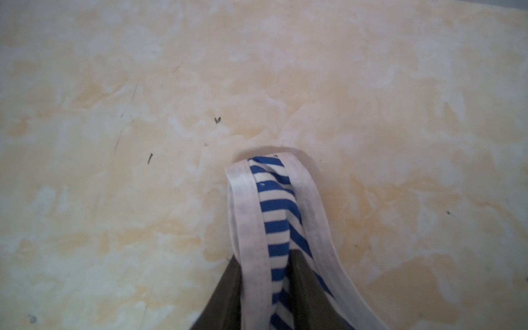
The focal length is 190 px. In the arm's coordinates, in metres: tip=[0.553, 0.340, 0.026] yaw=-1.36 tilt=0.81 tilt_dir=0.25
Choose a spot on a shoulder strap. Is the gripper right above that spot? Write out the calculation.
Shoulder strap: pixel (268, 217)
Going straight down, the gripper lands at: (265, 268)
Gap right in the picture ≈ 0.002 m
Gap up in the picture ≈ 0.023 m
Picture right, in the arm's axes = (cos(yaw), sin(yaw)) = (cos(-1.36), sin(-1.36)) = (0.209, -0.978)
Picture up, in the arm's axes = (-sin(yaw), cos(yaw)) = (0.978, 0.209)
Move = gap right × picture right + gap up × picture up = 0.002 × (0.209, -0.978) + 0.023 × (0.978, 0.209) = (0.023, 0.003) m
New position = tip + move = (0.553, 0.340) + (0.023, 0.003) = (0.576, 0.343) m
Length of the move = √(0.023² + 0.003²) = 0.023 m
Lined up (within 0.02 m)? 0.023 ≥ 0.02, so no
